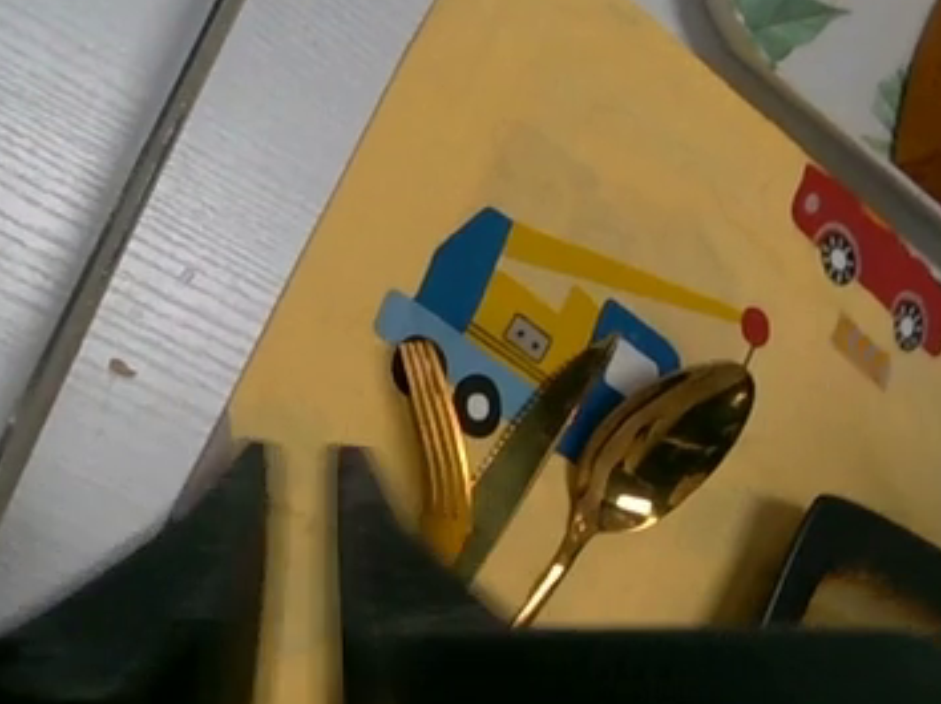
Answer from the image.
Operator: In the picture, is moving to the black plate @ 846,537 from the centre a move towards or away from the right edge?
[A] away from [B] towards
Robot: [B]
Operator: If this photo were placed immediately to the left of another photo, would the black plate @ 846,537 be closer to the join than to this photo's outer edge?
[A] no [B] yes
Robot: [B]
